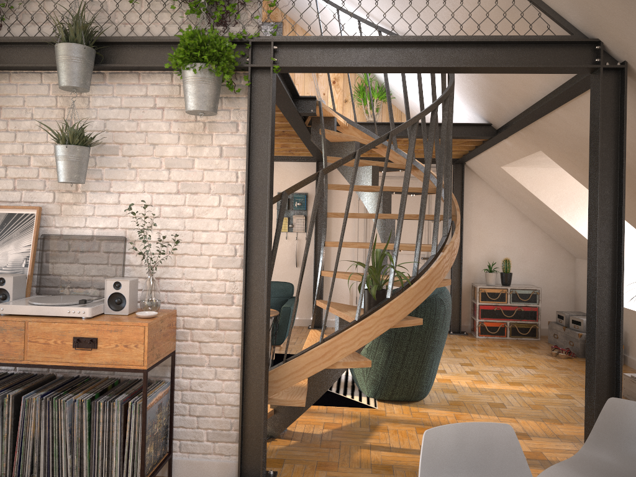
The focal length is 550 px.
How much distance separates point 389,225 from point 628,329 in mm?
3581

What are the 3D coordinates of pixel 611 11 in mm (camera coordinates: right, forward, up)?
(1429, 2680, 992)

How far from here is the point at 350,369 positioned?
15.7 ft

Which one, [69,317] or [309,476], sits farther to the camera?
[309,476]

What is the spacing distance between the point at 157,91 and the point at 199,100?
0.44 meters

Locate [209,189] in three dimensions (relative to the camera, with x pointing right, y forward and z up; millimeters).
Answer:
(-629, 3193, 151)

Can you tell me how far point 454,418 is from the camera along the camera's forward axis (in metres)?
4.23

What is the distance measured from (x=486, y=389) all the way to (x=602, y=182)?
269cm

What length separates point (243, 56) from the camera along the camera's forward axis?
3.15 m

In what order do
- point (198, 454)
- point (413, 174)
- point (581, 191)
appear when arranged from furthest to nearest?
1. point (581, 191)
2. point (413, 174)
3. point (198, 454)

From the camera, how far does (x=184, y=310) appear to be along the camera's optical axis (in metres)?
3.19

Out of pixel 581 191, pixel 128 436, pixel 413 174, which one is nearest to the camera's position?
pixel 128 436

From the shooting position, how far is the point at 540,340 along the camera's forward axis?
23.8 feet

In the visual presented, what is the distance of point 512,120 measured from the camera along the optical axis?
4.88 metres

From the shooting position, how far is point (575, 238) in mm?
6714

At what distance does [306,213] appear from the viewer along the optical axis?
311 inches

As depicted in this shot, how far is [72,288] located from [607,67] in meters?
3.23

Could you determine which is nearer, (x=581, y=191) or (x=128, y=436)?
(x=128, y=436)

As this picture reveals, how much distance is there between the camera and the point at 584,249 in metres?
6.86

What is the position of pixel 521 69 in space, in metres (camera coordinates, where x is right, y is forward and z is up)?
(1.12, 3.02, 0.80)

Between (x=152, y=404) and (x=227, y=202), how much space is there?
1.16 metres

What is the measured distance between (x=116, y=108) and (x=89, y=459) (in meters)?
1.92

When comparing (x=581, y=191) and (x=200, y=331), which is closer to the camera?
(x=200, y=331)
